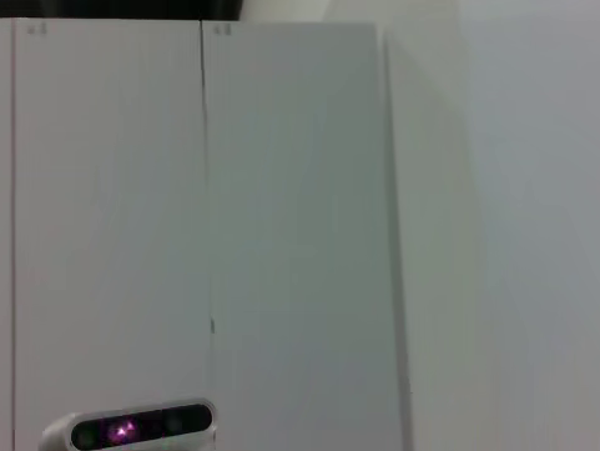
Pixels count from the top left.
Next, the distance between the surface at (419, 46) and the surface at (33, 327). Answer in feet. Return JSON. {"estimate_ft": 2.4}
At what distance from the camera does the surface at (20, 188) appear in feet? Return JSON. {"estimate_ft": 4.0}
From the camera, how far is the surface at (139, 105) in feet? Return JSON. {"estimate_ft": 4.2}
